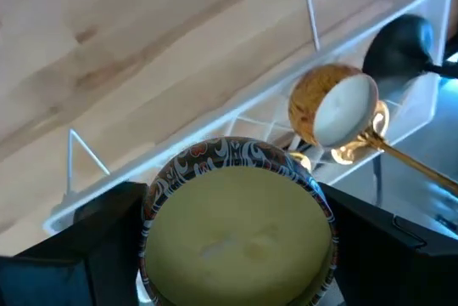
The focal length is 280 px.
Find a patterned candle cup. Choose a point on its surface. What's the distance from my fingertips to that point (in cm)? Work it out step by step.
Where the fingertips would meet: at (236, 200), depth ~ 10.9 cm
Patterned candle cup: at (239, 241), depth ~ 8.9 cm
Ahead = object depth - fingertip depth = 8.9 - 10.9 = -2.0 cm
Right of the fingertips ~ -0.1 cm
Down from the fingertips ~ 1.0 cm
Distance = sqrt(ahead**2 + right**2 + down**2) = sqrt((-2.0)**2 + (-0.1)**2 + 1.0**2) = 2.2 cm
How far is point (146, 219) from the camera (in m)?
0.085
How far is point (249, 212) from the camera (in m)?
0.085
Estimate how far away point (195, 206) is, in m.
0.085
